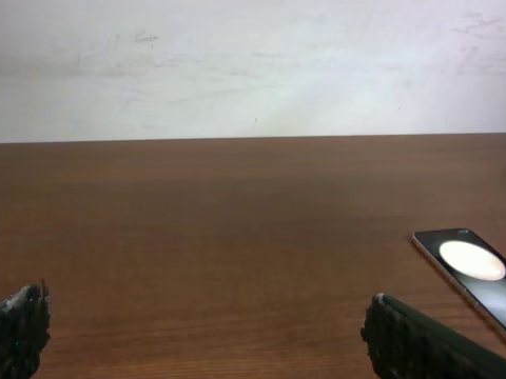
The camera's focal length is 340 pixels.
Input: Ignoring left-right and up-down, how far ahead of the fingers along the gripper's pointing direction is the phone seen at <504, 295>? I need it in meters.
Output: 0.163 meters
